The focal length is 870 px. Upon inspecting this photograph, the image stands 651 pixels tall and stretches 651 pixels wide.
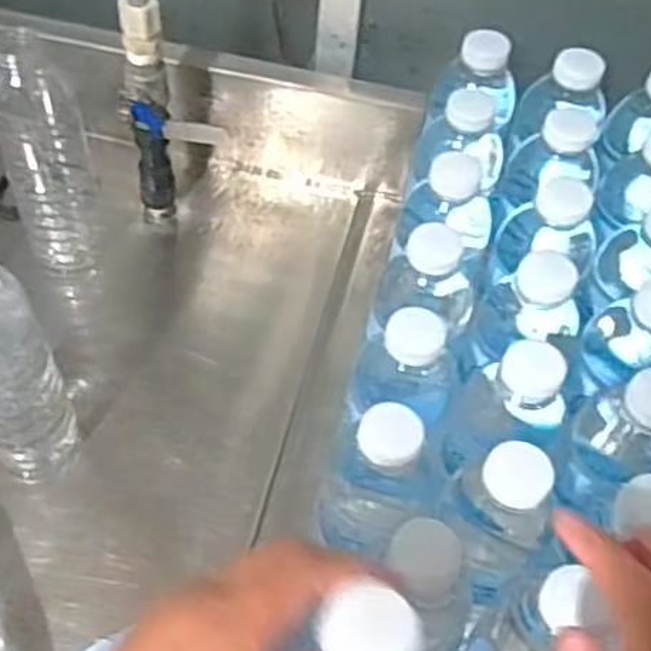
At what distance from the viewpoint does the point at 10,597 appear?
1.771ft

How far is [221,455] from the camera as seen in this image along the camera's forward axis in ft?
1.963

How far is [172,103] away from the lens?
69.5cm

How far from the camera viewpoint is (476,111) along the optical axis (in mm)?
578

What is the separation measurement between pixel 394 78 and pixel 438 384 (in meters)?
0.310

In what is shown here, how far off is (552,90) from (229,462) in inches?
13.59

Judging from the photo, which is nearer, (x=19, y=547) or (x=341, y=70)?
(x=19, y=547)

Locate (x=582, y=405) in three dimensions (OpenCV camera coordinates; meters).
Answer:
(0.143, 0.045, 0.511)

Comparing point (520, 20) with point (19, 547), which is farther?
point (520, 20)

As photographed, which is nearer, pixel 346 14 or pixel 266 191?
pixel 346 14

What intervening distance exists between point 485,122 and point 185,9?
30.8 cm

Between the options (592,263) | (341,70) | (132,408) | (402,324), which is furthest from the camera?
(341,70)

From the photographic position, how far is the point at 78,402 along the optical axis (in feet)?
2.016

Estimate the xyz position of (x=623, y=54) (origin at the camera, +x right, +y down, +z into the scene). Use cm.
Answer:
(23.1, -21.3, 71.0)

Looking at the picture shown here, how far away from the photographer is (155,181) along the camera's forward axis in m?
0.683

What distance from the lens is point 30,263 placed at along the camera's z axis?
26.54 inches

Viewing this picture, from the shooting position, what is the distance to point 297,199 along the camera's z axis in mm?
731

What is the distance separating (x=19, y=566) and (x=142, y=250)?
0.915ft

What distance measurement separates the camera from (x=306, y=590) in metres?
0.288

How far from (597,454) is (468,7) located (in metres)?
0.383

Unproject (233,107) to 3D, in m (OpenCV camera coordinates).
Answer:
(-0.075, -0.177, 0.704)

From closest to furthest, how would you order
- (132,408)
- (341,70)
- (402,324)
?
(402,324) → (132,408) → (341,70)

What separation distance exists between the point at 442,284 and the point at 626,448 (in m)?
0.132
